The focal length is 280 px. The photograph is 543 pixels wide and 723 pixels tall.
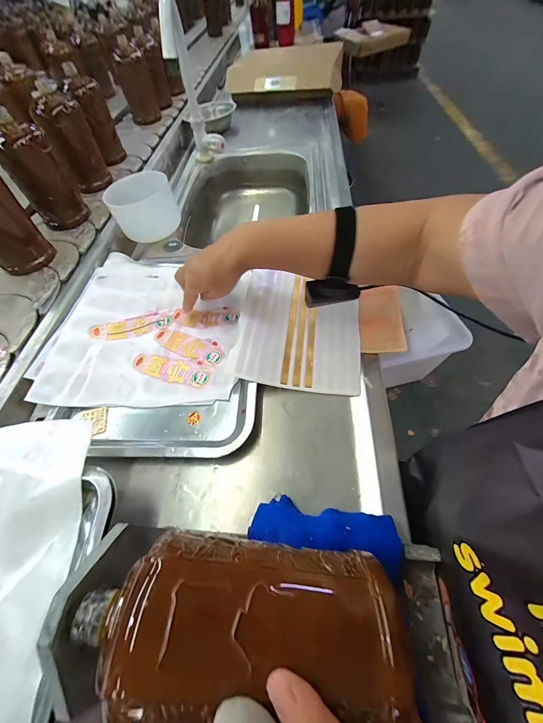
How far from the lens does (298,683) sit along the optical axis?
13.1 cm

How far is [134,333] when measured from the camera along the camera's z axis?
43.3 cm

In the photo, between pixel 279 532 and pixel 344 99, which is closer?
pixel 279 532

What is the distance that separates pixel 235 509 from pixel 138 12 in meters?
2.232

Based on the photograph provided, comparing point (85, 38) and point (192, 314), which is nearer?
point (192, 314)

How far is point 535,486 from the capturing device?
15.6 centimetres

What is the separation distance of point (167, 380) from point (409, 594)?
13.38 inches

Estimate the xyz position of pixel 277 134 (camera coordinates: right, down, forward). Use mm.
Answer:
(22, -821, 1023)

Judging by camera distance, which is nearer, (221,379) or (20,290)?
(221,379)

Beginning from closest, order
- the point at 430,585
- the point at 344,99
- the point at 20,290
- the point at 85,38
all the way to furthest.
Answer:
the point at 430,585 < the point at 20,290 < the point at 85,38 < the point at 344,99

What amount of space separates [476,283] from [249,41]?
219.8cm

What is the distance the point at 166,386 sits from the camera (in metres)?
0.379

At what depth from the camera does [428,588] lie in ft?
0.765

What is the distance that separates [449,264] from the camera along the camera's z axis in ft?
0.904

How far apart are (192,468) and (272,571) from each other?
0.594 feet

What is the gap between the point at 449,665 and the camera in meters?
0.209

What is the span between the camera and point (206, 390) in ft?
1.211

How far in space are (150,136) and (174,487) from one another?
3.204ft

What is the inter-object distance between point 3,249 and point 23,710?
1.917 ft

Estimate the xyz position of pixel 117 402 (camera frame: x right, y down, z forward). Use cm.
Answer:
(-20.2, 5.3, 37.1)

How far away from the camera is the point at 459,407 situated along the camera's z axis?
1.047 meters

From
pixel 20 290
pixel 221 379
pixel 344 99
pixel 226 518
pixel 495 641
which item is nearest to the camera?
pixel 495 641

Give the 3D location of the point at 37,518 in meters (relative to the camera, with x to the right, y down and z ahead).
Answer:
(-0.212, 0.143, 0.257)
